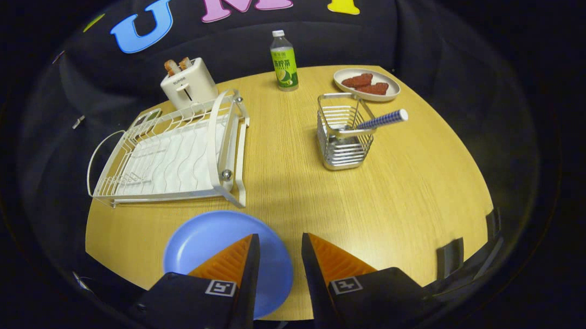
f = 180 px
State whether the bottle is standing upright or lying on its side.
Standing upright
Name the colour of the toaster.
The toaster is white.
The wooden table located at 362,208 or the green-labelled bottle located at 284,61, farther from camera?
green-labelled bottle
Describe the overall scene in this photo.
A light wooden table holds a white dish rack, a toaster with bread in it, a bottle, a wire basket with a handled utensil, a plate of reddish-brown food and a round blue plate. Dark fabric with colourful letters hangs behind the table, and the gripper's black and orange fingers reach in from the bottom.
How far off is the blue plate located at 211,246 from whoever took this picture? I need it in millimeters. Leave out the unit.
214
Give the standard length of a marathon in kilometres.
About 42.2 kilometres
